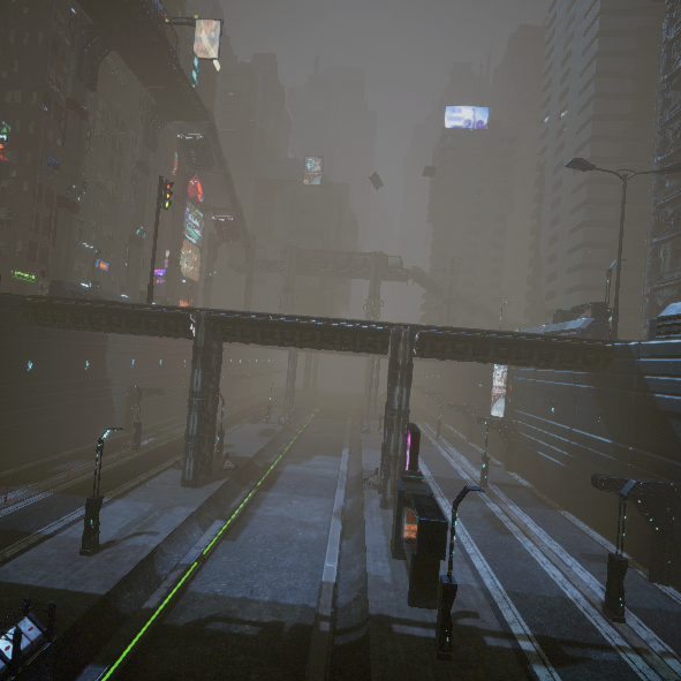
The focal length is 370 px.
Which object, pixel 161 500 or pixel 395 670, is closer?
pixel 395 670

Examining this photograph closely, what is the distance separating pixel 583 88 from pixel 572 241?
2315 centimetres

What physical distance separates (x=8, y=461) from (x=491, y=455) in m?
43.8

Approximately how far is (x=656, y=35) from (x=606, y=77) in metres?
9.14

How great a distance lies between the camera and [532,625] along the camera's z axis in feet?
46.2

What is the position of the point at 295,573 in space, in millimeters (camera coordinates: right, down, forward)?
(-2234, 11491, 17792)

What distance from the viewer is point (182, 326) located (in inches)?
969

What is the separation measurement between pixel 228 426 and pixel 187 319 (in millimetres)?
23718

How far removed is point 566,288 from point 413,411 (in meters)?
34.1

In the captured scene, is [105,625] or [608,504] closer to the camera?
[105,625]

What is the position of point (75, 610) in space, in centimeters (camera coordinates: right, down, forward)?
(-939, 956, 1258)

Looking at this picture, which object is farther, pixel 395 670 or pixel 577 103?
pixel 577 103

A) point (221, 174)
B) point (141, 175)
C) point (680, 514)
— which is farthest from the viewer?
point (221, 174)

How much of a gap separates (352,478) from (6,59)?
53.0 metres

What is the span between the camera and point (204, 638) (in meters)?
13.2

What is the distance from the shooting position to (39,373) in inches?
1067

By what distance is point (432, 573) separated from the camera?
570 inches

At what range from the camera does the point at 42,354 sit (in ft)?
89.2

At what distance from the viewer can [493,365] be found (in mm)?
43422

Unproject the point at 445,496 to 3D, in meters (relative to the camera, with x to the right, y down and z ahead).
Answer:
(7.80, 11.67, 27.40)

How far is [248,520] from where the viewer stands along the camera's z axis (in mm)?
22937

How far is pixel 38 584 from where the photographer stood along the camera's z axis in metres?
13.7

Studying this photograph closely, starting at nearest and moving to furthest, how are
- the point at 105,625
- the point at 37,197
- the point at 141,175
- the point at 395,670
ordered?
the point at 395,670, the point at 105,625, the point at 37,197, the point at 141,175
